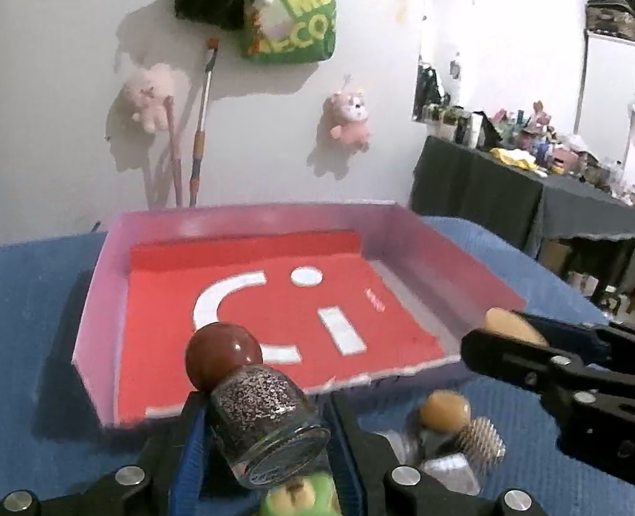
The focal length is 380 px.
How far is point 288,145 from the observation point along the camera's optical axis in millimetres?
1440

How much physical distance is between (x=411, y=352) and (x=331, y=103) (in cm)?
128.5

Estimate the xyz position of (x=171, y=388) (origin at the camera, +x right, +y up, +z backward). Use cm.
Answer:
(-9.8, -8.7, -23.3)

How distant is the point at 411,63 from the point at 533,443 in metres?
1.589

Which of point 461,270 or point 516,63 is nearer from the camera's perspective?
point 461,270

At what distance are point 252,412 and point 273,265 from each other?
30.9 cm

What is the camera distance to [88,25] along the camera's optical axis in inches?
37.64

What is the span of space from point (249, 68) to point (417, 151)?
2.707 ft

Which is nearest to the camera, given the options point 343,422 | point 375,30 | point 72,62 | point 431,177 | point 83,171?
point 343,422

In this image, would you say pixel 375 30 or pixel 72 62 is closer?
pixel 72 62

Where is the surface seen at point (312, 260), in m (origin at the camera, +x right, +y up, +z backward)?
(-0.005, -0.003, -0.419)

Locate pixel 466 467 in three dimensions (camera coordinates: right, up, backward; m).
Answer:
(0.091, -0.116, -0.185)

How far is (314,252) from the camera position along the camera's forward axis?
42.4cm

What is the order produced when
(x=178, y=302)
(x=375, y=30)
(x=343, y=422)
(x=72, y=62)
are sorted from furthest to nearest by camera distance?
(x=375, y=30) > (x=72, y=62) > (x=178, y=302) > (x=343, y=422)

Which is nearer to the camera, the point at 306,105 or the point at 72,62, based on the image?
the point at 72,62

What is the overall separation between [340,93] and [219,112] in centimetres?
46.3

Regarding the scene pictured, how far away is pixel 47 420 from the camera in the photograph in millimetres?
186

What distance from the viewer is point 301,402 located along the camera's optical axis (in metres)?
0.105

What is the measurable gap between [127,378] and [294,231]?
0.784ft

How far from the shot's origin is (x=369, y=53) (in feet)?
4.529

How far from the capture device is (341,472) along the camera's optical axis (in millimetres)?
86

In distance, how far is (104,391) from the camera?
19.7cm

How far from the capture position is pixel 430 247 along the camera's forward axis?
15.32 inches
